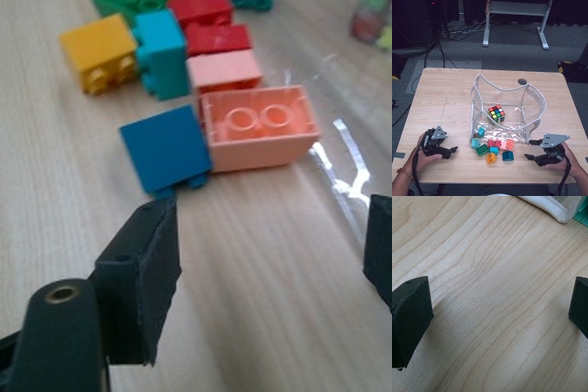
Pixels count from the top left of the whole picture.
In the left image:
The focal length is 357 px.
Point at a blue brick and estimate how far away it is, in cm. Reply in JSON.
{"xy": [163, 147], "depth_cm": 14.8}
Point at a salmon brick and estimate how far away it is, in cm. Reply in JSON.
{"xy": [262, 126], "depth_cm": 16.0}
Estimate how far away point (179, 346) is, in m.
0.131
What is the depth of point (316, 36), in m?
0.229
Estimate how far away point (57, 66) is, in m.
0.205
